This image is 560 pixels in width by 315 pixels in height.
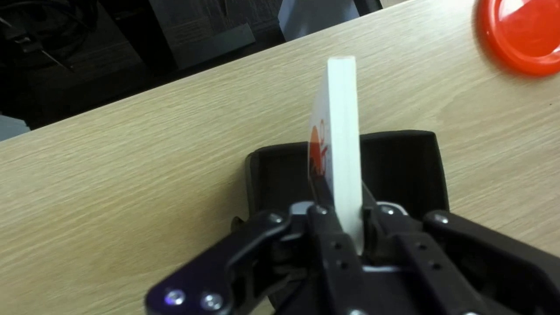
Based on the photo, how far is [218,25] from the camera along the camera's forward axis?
113.3 cm

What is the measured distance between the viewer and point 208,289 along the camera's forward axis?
8.6 cm

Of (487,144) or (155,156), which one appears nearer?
(155,156)

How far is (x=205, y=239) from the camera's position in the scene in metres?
0.313

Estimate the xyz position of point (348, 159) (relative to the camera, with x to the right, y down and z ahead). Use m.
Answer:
(0.030, 0.000, 0.142)

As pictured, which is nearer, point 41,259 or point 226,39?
point 41,259

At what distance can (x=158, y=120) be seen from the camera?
1.011ft

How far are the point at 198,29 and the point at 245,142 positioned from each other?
944 millimetres

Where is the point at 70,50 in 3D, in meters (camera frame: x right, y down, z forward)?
(-0.349, -0.181, 0.535)

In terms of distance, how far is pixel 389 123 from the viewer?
347mm

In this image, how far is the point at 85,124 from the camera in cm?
29.7

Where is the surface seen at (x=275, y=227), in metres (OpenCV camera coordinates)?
(-0.002, 0.024, 0.115)

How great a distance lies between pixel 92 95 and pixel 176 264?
3.004 feet

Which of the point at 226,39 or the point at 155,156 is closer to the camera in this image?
the point at 155,156

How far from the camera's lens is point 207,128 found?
31.6 cm

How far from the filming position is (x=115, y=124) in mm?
302

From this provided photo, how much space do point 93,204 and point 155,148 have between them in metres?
0.075

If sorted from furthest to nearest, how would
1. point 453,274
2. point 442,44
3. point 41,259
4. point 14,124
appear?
point 14,124
point 442,44
point 41,259
point 453,274

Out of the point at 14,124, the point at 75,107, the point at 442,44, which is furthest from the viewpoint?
the point at 75,107

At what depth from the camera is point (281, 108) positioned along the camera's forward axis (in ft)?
1.078

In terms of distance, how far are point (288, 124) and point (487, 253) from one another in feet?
0.794

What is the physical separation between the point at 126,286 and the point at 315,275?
27.0 cm

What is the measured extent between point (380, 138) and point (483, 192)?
0.573ft
